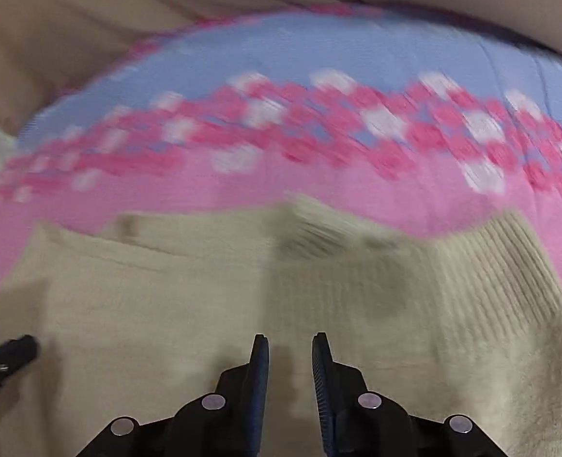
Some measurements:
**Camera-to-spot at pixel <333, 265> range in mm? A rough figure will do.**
166 millimetres.

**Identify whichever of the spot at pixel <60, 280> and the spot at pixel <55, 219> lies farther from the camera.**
The spot at pixel <55, 219>.

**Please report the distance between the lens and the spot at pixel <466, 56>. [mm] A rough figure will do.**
231 millimetres.

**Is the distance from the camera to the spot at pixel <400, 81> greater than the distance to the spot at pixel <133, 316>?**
Yes.

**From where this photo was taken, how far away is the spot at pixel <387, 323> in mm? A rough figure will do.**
144 millimetres.

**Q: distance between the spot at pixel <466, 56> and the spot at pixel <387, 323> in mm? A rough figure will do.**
285 millimetres.

